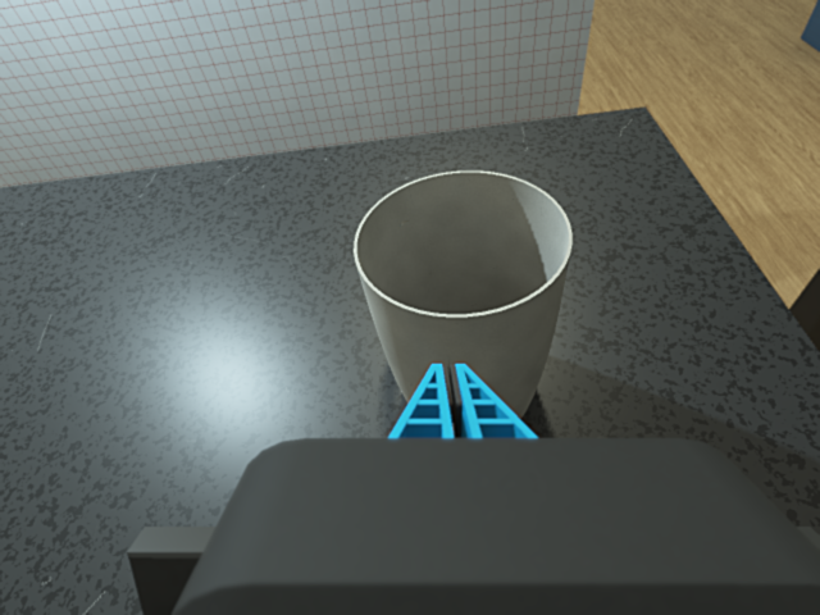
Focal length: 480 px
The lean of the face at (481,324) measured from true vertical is 0°.
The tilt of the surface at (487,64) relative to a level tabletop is 90°.
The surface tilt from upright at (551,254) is 1°.
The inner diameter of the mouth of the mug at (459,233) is 8.7 centimetres.
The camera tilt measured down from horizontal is 49°.
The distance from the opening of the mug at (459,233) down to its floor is 11.2 centimetres.
